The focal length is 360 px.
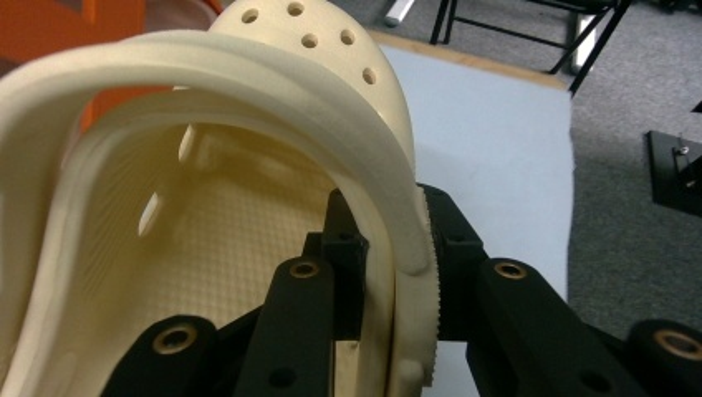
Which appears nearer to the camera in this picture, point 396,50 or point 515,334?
point 515,334

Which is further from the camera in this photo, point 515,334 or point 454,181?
point 454,181

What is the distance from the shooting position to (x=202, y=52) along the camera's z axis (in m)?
0.065

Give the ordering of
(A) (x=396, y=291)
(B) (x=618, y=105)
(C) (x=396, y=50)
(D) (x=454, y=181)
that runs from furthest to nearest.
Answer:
(B) (x=618, y=105) > (C) (x=396, y=50) > (D) (x=454, y=181) > (A) (x=396, y=291)

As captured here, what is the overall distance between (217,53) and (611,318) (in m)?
1.072

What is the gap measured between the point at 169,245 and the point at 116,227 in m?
0.046

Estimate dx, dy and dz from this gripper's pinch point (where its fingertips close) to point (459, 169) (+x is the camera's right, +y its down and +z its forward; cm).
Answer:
(7.6, -2.9, 16.7)

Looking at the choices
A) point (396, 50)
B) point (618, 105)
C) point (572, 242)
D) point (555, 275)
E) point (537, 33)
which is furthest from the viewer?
point (537, 33)

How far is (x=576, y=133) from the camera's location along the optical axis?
1173 millimetres

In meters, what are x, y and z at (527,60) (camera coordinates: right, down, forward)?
(0.680, -0.530, 1.375)

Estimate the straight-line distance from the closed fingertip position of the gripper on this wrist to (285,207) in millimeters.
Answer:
76

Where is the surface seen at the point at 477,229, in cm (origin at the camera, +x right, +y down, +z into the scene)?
(8.9, 2.2, 25.1)

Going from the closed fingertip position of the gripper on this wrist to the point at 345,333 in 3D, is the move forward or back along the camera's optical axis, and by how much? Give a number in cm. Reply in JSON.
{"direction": "back", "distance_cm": 3.2}

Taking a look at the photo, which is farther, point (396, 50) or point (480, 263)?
point (396, 50)

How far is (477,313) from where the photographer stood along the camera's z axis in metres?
0.074

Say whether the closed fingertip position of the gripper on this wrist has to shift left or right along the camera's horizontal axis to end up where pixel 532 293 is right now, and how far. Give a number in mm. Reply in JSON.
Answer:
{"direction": "right", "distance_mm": 24}

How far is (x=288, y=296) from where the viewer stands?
65 millimetres

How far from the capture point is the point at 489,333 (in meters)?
0.068

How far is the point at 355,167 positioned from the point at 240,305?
10.3cm

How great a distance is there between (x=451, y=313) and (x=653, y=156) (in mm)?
1391

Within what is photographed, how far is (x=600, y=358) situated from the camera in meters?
0.051

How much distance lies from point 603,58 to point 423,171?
5.059ft

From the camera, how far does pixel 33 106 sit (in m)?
0.069

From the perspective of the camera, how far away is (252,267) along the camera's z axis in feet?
0.532

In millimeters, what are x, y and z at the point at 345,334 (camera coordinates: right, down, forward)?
(-1, 31, 81)

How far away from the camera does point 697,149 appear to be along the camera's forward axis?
1.125m
